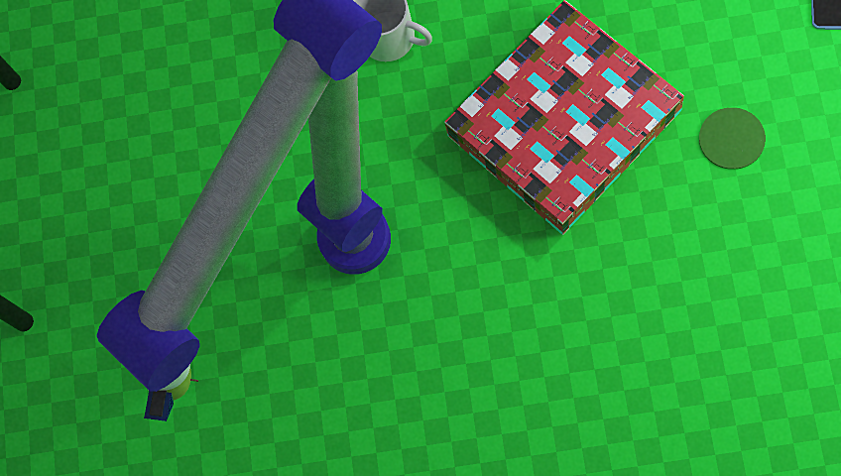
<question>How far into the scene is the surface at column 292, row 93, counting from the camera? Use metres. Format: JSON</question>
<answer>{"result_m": 1.50}</answer>
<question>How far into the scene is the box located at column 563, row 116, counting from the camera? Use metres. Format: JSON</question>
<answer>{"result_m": 2.01}</answer>
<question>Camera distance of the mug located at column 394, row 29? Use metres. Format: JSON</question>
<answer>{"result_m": 2.04}</answer>
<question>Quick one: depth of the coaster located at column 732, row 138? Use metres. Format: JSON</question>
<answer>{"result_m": 2.03}</answer>
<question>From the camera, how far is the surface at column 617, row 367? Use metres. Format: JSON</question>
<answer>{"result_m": 1.96}</answer>
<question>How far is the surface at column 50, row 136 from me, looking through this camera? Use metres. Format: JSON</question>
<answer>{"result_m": 2.15}</answer>
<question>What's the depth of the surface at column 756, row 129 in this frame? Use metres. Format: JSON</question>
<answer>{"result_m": 2.03}</answer>
